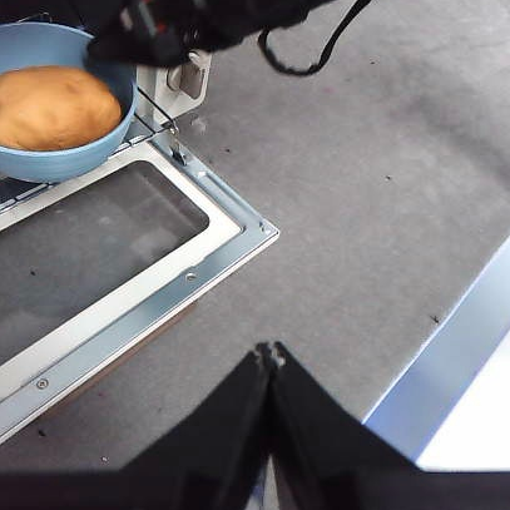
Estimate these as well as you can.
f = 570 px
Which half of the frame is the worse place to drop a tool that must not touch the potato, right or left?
Left.
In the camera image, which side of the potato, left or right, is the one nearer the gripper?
Right.
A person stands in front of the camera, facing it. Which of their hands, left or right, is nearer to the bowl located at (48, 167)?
Right.
